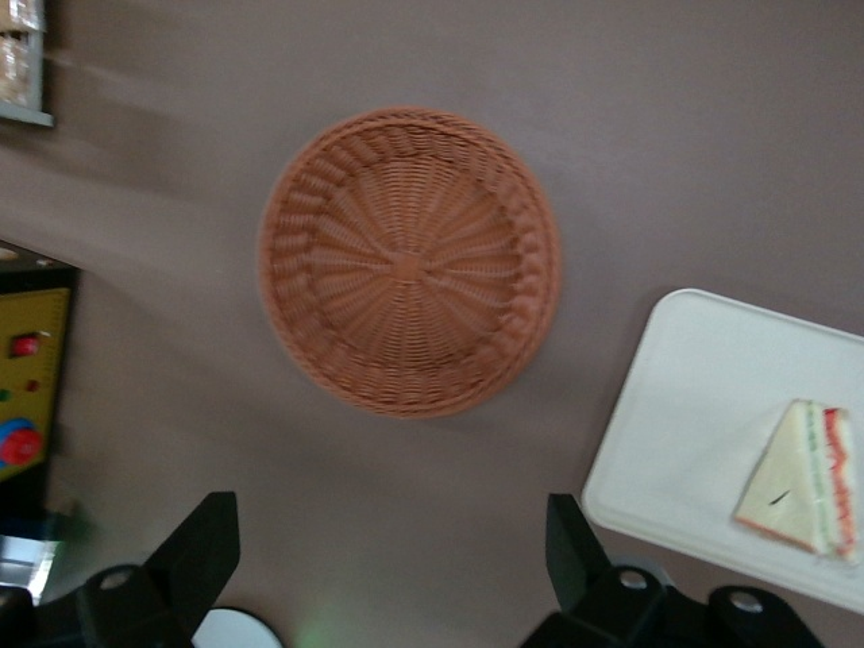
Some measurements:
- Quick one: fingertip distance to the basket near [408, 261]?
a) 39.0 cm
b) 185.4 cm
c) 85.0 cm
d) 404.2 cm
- a
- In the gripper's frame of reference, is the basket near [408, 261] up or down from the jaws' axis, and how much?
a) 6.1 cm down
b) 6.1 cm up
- b
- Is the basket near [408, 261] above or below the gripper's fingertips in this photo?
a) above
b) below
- a
